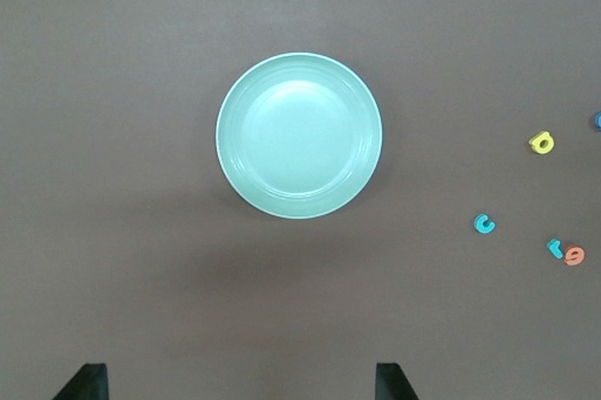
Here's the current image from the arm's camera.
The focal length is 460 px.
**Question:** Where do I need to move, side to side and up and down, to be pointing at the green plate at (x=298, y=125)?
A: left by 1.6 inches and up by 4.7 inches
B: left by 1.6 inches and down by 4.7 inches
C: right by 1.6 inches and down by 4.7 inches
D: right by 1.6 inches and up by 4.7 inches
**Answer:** D

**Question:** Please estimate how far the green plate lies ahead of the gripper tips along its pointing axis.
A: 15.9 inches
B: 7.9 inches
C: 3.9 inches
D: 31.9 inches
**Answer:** A

